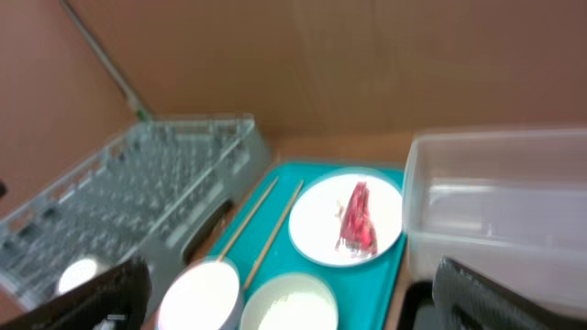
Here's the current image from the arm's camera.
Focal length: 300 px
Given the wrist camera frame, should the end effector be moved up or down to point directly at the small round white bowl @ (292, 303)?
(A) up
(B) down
B
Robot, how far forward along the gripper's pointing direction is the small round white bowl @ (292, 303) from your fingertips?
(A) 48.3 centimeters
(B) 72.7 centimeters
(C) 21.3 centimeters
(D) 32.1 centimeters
C
